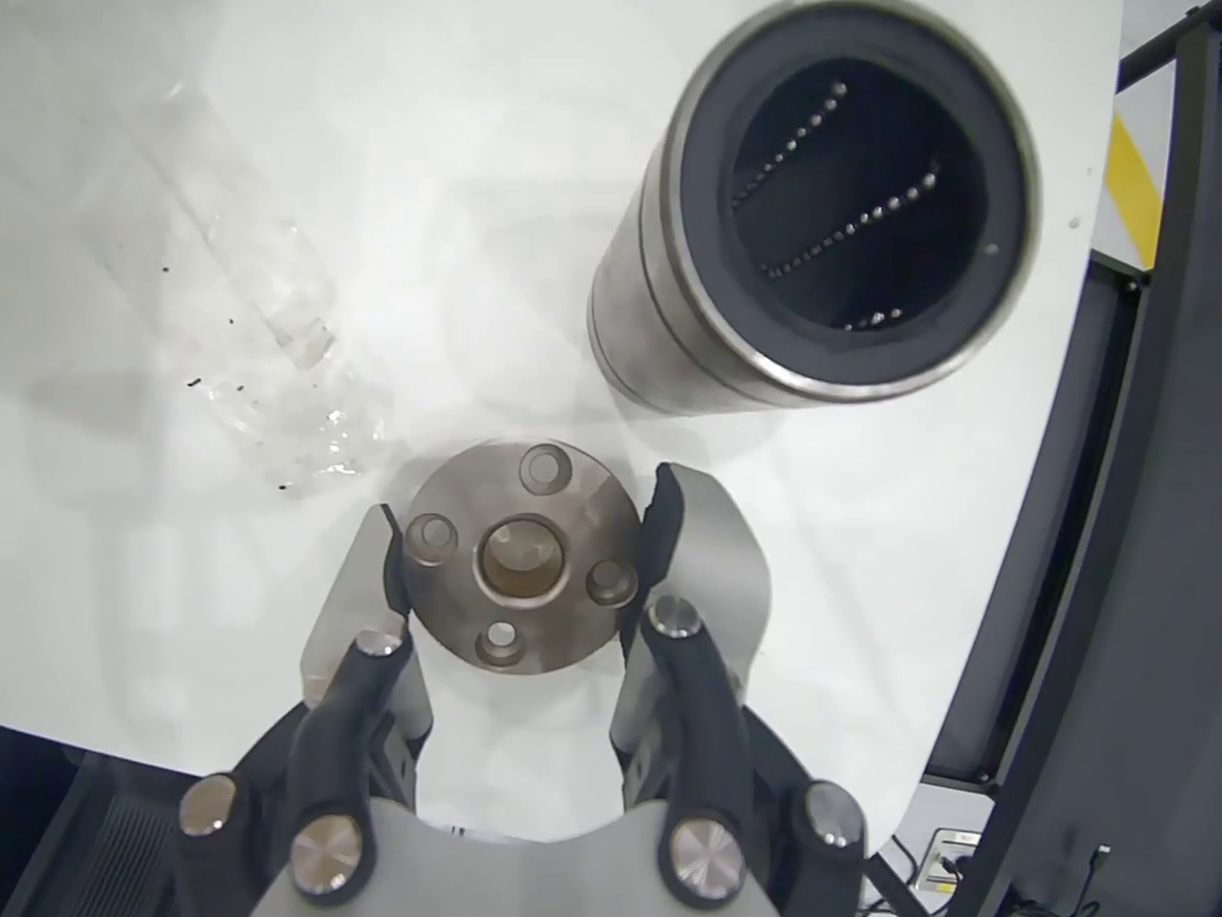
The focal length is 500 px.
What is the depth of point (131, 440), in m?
0.131
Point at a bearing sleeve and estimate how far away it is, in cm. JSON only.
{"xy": [818, 216], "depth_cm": 8.7}
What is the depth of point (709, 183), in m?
0.061
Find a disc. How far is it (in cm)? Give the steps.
Pixel: (523, 561)
Edges: (404, 557), (635, 557)
Size in the image = 635 - 404 = 231 px
Actual size ≈ 5.1 cm
Depth = focal length * actual size / size in the image = 500 * 5.1 / 231 = 11.0 cm
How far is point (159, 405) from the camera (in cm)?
13.0
